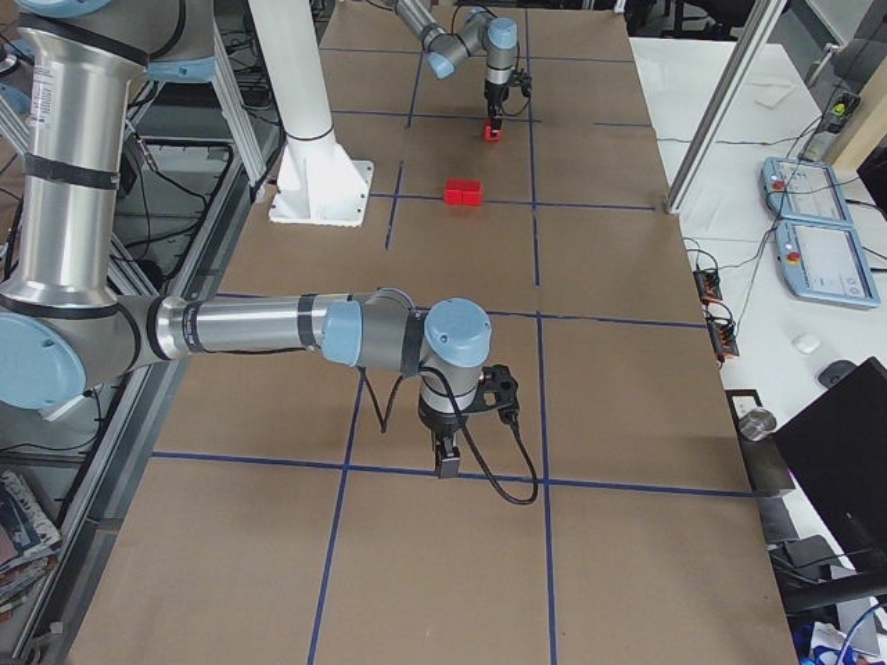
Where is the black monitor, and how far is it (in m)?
(837, 445), 0.855 m
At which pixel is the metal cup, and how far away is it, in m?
(756, 424), 1.086 m
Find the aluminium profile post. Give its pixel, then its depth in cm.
(765, 21), 101.5 cm
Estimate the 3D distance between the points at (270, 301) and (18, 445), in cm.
171.5
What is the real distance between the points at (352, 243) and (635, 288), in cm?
74.4
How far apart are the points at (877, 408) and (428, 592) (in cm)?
76.9
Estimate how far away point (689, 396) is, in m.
1.116
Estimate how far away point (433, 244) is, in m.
1.369
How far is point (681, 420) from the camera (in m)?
1.082
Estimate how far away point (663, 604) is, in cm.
88.4
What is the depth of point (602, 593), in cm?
89.5
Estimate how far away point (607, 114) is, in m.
1.723
